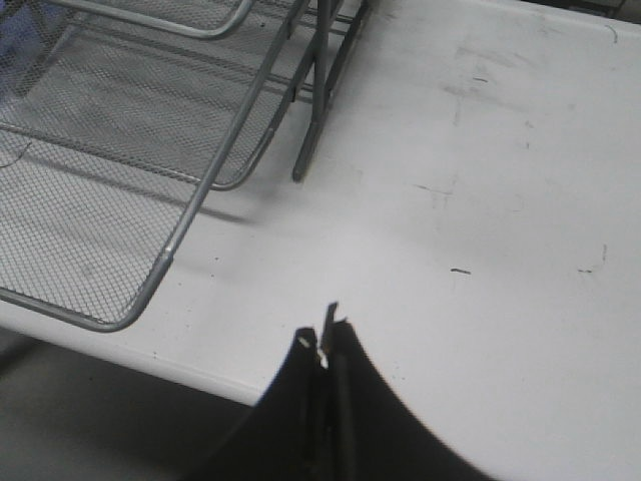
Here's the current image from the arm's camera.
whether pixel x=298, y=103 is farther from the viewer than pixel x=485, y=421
yep

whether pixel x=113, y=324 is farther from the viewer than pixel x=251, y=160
nope

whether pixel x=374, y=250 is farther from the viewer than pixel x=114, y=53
nope

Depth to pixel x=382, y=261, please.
Looks like 391 mm.

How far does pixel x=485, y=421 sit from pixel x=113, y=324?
Close to 244 mm.

